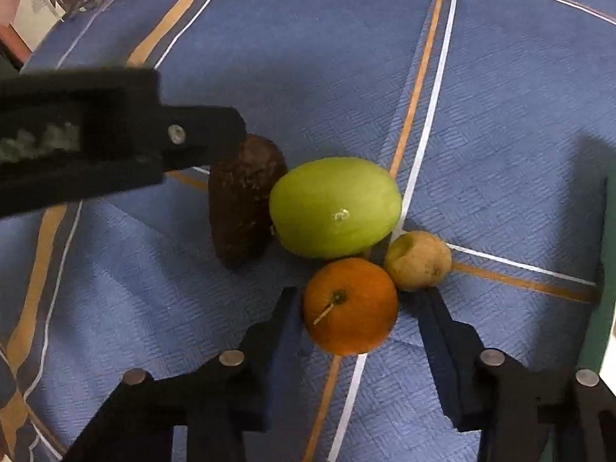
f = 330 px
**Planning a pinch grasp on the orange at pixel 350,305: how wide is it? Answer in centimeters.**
Maybe 3 cm.

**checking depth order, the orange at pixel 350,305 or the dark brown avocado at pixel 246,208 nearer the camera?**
The orange is closer.

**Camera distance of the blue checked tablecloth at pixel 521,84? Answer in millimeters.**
I'd estimate 161 mm.

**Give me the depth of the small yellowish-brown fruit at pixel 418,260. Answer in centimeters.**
Close to 12 cm.

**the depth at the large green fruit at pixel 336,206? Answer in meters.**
Its depth is about 0.12 m.

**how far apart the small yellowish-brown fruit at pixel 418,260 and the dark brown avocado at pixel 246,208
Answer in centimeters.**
I'd say 7 cm.

